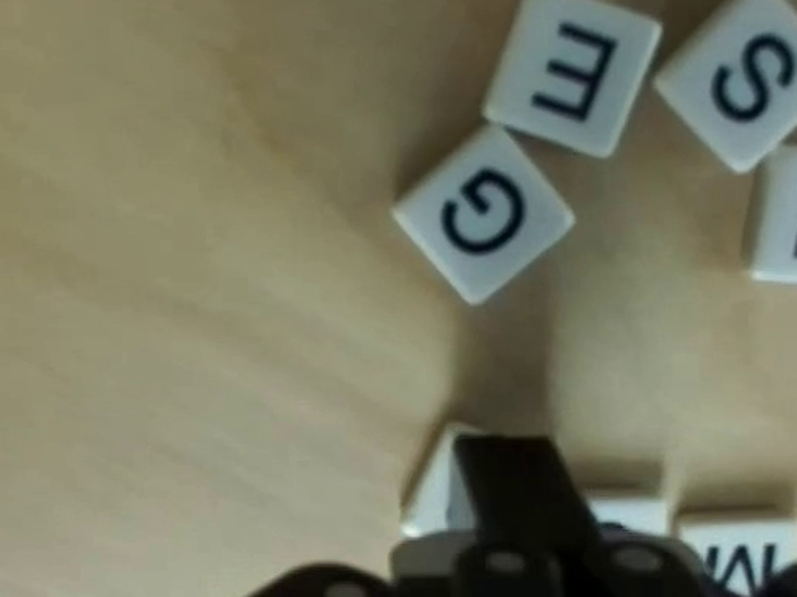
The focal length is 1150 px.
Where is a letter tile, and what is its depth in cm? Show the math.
Pixel: (575, 68)
Edges: (504, 46), (637, 92)
Apparent span = √((637 - 504)² + (92 - 46)²) = 141 px
Real span ≈ 1.9 cm
Depth = focal length × real span / apparent span = 1150 × 1.9 / 141 = 15.5 cm
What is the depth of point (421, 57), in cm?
15.3
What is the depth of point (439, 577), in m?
0.13
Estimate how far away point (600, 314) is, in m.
0.17
